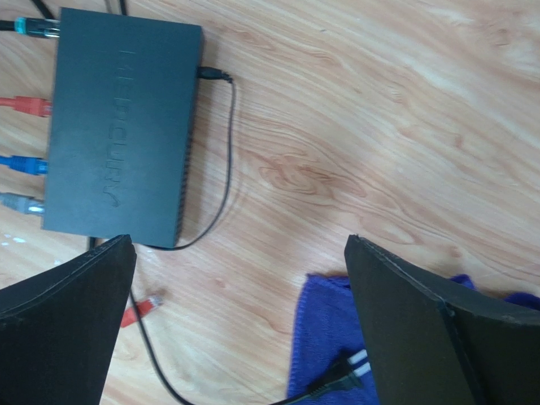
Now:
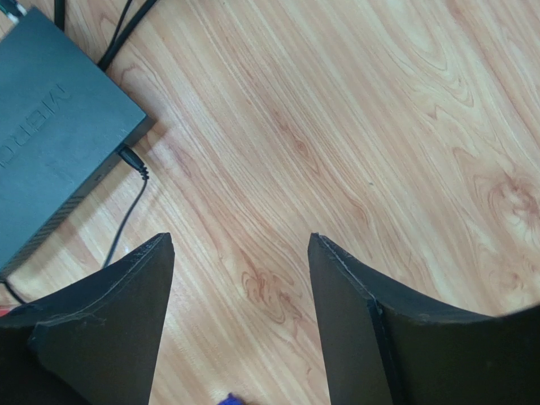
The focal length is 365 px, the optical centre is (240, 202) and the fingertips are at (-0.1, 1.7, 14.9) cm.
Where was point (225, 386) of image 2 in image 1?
[300, 270]
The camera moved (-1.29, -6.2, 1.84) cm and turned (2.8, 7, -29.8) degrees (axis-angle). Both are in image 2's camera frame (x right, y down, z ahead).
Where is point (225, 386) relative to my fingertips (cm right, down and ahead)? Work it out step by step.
Same point in image 1: (300, 270)
Lens distortion: small
Corrected for the turn = (300, 270) rotated by (-2.8, -7, 29.8) degrees = (211, 297)
Shift in y = 297 − 386 = -89 px
Pixels from centre = 297 − 202 = 95 px
Depth = (focal length × move down − pixels from centre × move ahead) ÷ shift = (365 × (-6.2) − 95 × 1.84) ÷ (-89) = (-2263 − 174.8) ÷ (-89) = -2437.8 ÷ (-89) = 27.4 cm
Right of the camera = (x − centre x) × depth ÷ focal length = (225 − 240) × 27.4 ÷ 365 = -1.1 cm
Down from the camera = (y − centre y) × depth ÷ focal length = (386 − 202) × 27.4 ÷ 365 = 13.8 cm
Offset = (right, down, depth) − fingertips = (-1.1, 13.8, 27.4) − (-0.1, 1.7, 14.9) = (-1.0, 12.1, 12.5) cm
Between the fingers? no
